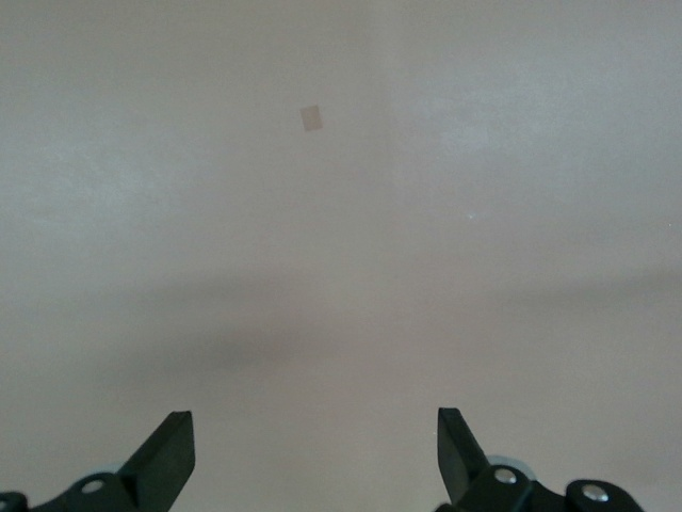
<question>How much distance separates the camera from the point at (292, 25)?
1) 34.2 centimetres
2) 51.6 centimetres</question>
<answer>2</answer>
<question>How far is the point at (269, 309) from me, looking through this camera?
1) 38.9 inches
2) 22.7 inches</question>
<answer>2</answer>
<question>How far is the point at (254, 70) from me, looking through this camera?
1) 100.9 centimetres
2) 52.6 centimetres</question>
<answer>2</answer>
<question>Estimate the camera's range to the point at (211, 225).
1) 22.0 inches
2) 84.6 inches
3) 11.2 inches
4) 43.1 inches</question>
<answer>1</answer>
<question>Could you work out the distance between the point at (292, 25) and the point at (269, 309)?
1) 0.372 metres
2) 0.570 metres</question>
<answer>1</answer>
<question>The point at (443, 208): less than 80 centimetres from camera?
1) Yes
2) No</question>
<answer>1</answer>
